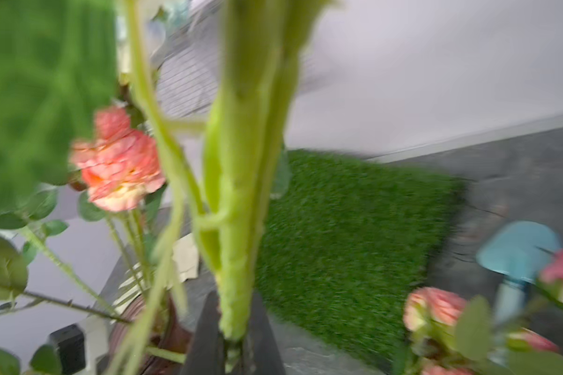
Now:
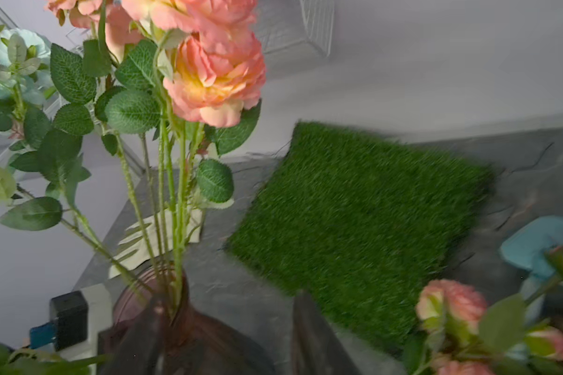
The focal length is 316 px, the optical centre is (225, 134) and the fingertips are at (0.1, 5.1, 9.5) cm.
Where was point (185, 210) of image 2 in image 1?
[176, 251]
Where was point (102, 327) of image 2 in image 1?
[99, 353]
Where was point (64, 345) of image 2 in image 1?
[67, 373]
